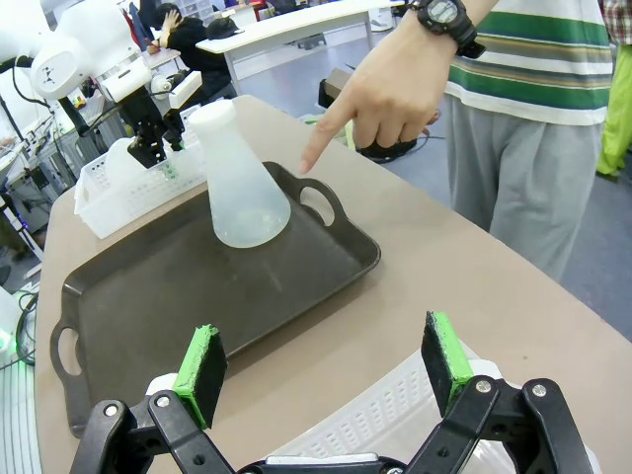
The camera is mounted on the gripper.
1. What's the distance to point (275, 355) from the camera position (meters)? Answer in JSON.
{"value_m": 0.337}
2. Give an estimate of the distance between point (531, 374) and point (582, 80). (Unit: meters) Answer in JSON.
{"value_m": 0.399}
3. What's the camera depth reading for point (500, 423) (meters)? Answer in JSON.
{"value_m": 0.084}
4. So how far is point (306, 32) from point (500, 423) (meters)? Answer in JSON.
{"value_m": 2.040}
